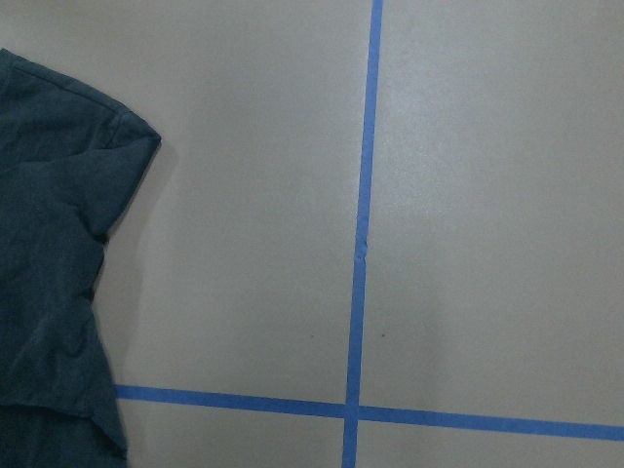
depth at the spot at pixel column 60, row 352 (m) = 0.342
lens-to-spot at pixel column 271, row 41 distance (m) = 0.428
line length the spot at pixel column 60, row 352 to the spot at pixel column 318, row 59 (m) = 0.329
